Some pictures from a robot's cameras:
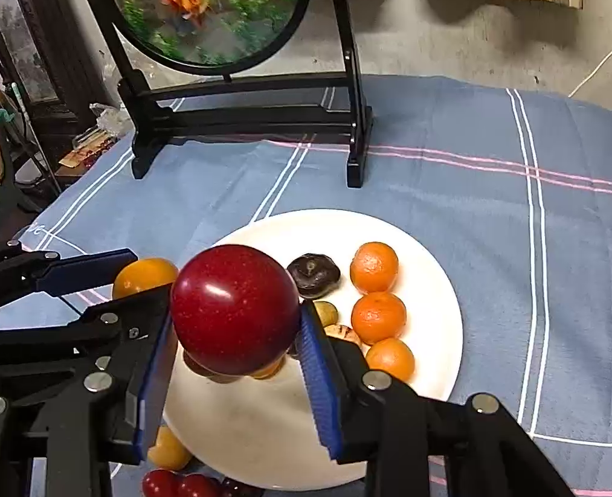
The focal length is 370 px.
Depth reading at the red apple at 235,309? ~9.8 cm.
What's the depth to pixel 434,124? ~46.5 cm.
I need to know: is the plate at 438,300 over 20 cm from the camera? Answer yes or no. Yes.
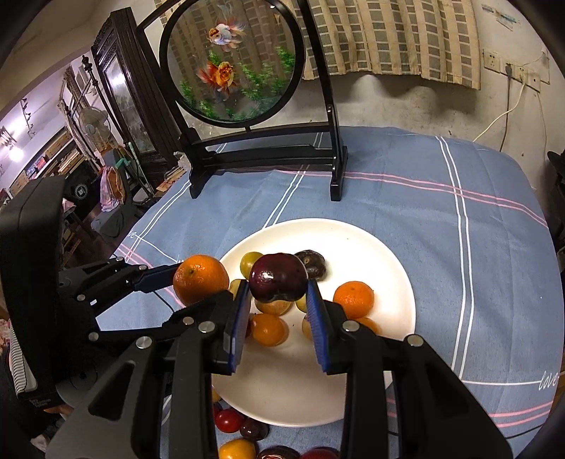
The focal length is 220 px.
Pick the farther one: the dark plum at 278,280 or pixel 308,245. Pixel 308,245.
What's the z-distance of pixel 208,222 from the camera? ~40.5 cm.
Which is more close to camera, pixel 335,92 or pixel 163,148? Pixel 335,92.
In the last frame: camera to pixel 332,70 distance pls ~64.7 cm.
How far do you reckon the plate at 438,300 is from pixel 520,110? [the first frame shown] ~34.3 cm.
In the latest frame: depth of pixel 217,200 ~44.9 cm.
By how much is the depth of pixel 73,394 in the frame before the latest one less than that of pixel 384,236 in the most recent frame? 21.1 cm.
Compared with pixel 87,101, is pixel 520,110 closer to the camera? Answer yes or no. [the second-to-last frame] Yes.
